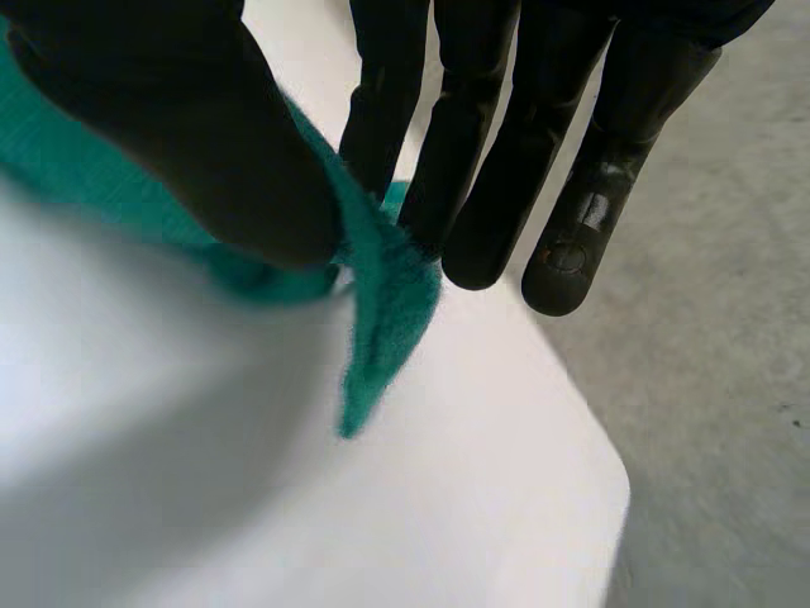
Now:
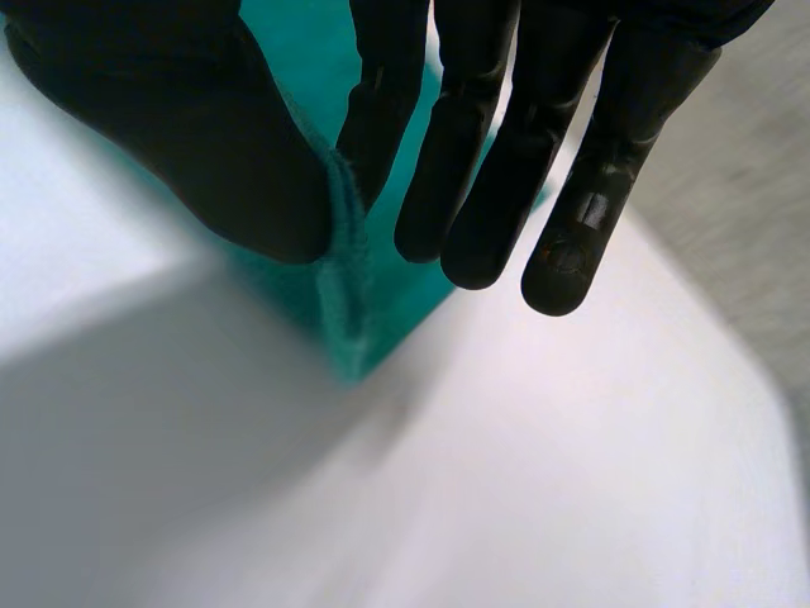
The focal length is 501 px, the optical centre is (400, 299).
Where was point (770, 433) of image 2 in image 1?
[603, 509]
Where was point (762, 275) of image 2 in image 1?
[622, 380]
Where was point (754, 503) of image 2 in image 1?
[562, 561]
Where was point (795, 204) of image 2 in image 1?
[646, 328]
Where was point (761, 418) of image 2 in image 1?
[599, 496]
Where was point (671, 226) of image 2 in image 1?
[558, 330]
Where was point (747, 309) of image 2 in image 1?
[611, 405]
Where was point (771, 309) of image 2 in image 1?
[628, 408]
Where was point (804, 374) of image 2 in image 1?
[649, 464]
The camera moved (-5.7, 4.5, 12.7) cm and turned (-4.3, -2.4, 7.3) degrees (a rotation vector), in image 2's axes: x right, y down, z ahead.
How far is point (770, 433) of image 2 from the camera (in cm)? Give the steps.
Same point in image 1: (603, 509)
Lens distortion: small
With the camera's turn undone = (603, 509) rotated by (4.3, 2.4, -7.3) degrees = (645, 441)
Disparity in x = 645 - 770 = -125 px
Pixels from centre = 645 - 400 = 245 px
Depth = (focal length * move right - pixels from centre * move ahead) / disparity = (501 * (-5.7) - 245 * 12.7) / (-125) = (-2855.7 - 3111.5) / (-125) = -5967.2 / (-125) = 47.7 cm
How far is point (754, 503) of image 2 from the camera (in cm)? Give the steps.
Same point in image 1: (562, 561)
Lens distortion: small
With the camera's turn undone = (562, 561) rotated by (4.3, 2.4, -7.3) degrees = (609, 495)
Disparity in x = 609 - 754 = -145 px
Pixels from centre = 609 - 400 = 209 px
Depth = (focal length * move right - pixels from centre * move ahead) / disparity = (501 * (-5.7) - 209 * 12.7) / (-145) = (-2855.7 - 2654.3) / (-145) = -5510 / (-145) = 38.0 cm
